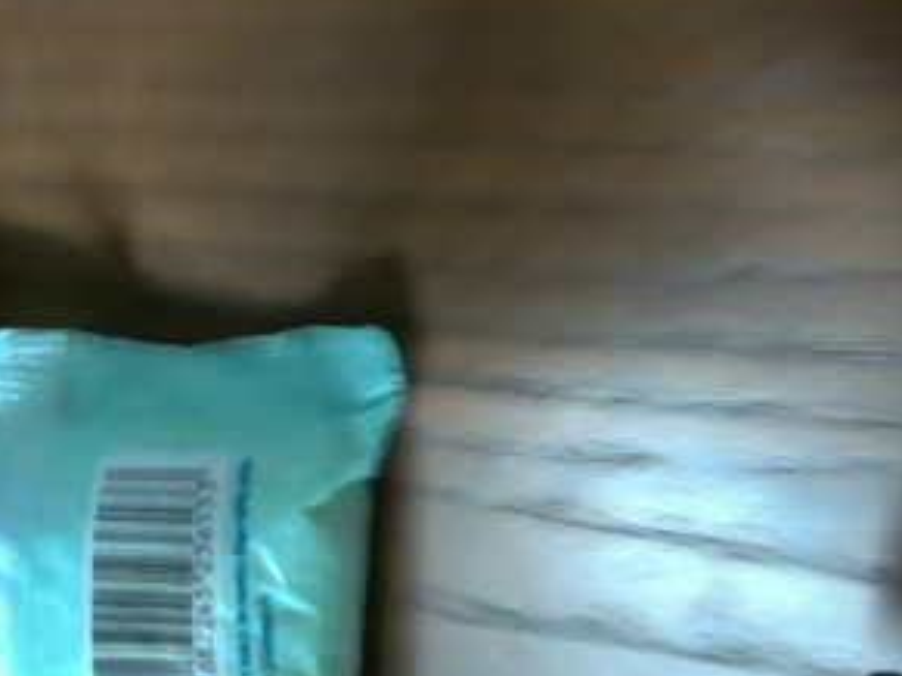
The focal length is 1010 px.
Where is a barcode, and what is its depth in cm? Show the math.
Pixel: (156, 497)
Edges: (91, 573), (212, 573)
Size in pixels = 212 − 91 = 121 px
Real size ≈ 1.4 cm
Depth = focal length × real size / size in pixels = 1010 × 1.4 / 121 = 11.7 cm
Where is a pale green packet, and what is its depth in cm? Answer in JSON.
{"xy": [75, 510], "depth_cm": 11.4}
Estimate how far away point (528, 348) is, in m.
0.112
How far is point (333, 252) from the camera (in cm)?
11.8
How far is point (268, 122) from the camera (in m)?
0.114
